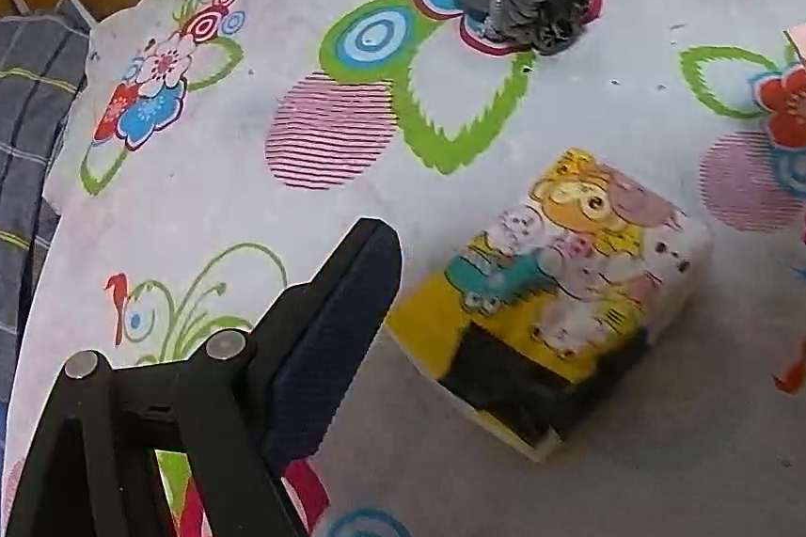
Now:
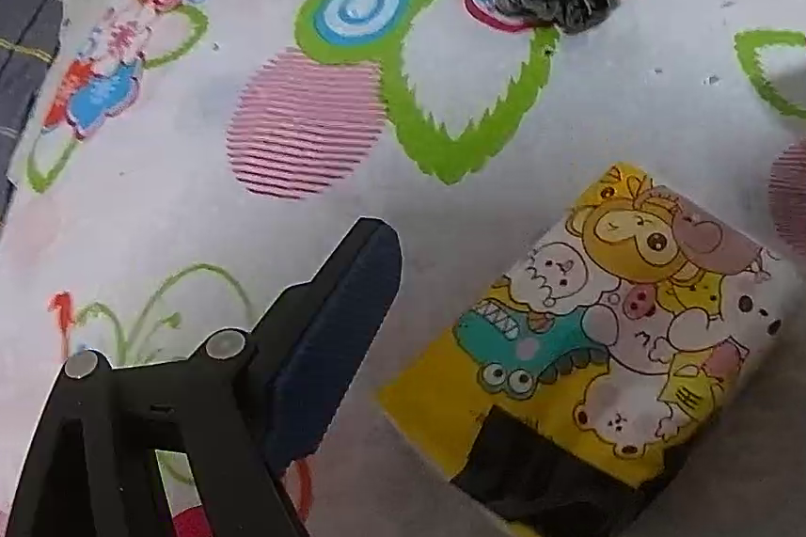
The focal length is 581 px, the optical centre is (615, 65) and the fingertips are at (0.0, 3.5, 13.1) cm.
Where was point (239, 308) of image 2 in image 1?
[276, 276]
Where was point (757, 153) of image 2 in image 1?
[694, 145]
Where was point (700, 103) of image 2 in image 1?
[648, 107]
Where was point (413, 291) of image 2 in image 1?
[415, 254]
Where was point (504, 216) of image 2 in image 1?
[487, 198]
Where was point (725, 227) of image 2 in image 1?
[649, 192]
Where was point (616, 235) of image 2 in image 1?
[565, 199]
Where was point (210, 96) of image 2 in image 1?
[247, 111]
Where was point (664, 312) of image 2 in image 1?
[599, 254]
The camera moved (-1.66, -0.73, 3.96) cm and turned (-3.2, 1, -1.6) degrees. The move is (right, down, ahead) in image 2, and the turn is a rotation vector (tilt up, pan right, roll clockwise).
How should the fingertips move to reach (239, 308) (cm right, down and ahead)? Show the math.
Match in image 1: (276, 276)
Lens distortion: too large to triangulate
Depth by eye ≈ 11.9 cm
Right of the camera ≈ -9.9 cm
Down from the camera ≈ 6.4 cm
Offset = (right, down, depth) − fingertips = (-9.9, 6.4, 11.9) − (0.0, 3.5, 13.1) = (-9.9, 2.9, -1.2) cm
Between the fingers? no
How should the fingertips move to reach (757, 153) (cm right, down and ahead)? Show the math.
Match in image 1: (694, 145)
Lens distortion: small
Without the rotation = (694, 145) rotated by (3.2, -1, 1.6) degrees = (681, 114)
Parallax in x = 681 − 757 = -76 px
Pixels from centre = 681 − 615 = 66 px
Depth = (focal length × move right − pixels from centre × move ahead) / parallax = (581 × (-1.66) − 66 × 3.96) / (-76) = (-964.46 − 261.36) / (-76) = -1225.82 / (-76) = 16.1 cm
Right of the camera ≈ 4.1 cm
Down from the camera ≈ 2.5 cm
Offset = (right, down, depth) − fingertips = (4.1, 2.5, 16.1) − (0.0, 3.5, 13.1) = (4.1, -1.0, 3.0) cm
Between the fingers? no
